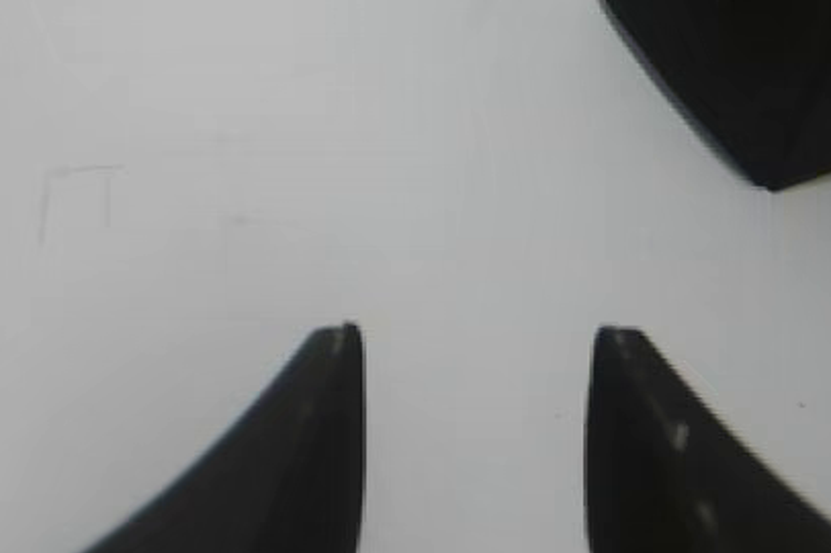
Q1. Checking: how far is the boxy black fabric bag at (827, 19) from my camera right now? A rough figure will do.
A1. 32cm, roughly.

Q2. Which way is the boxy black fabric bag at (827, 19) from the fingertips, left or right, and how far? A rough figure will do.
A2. Roughly 11cm right for the boxy black fabric bag at (827, 19).

